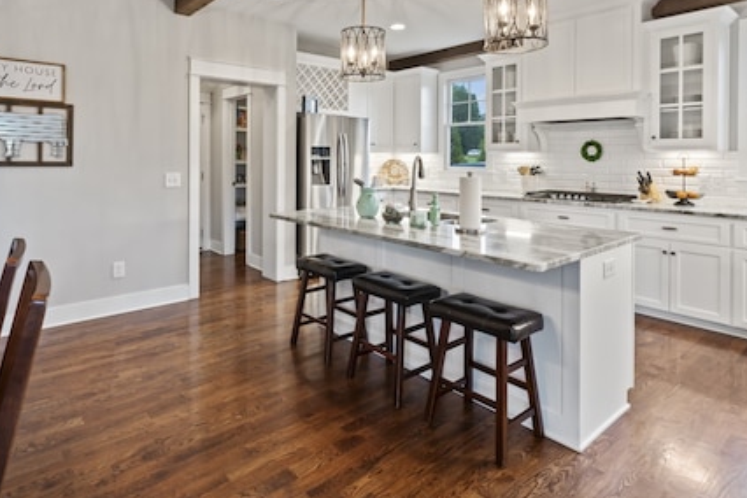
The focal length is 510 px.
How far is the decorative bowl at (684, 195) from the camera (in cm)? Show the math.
Opposite edges: (666, 194), (703, 196)
True size ≈ 29.8 cm
Size in pixels = √((703 - 666)² + (196 - 194)²) = 37 px
Depth = focal length × true size / size in pixels = 510 × 29.8 / 37 = 410.8 cm
